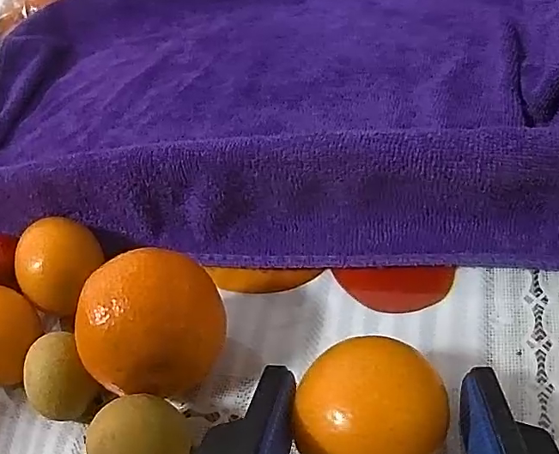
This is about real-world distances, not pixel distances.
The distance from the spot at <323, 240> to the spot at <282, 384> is 0.058 meters.
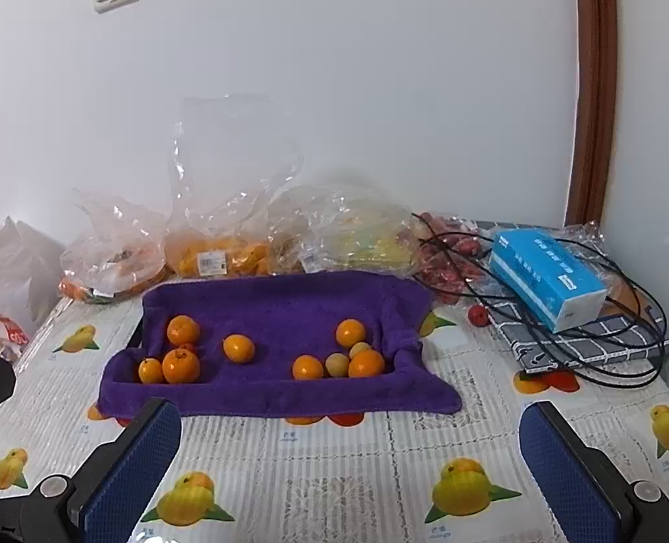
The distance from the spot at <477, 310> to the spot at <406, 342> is 0.132 meters.
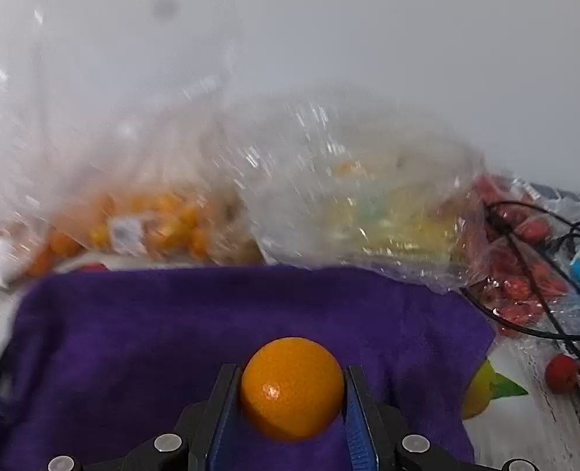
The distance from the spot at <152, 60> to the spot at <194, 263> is 0.190 meters.
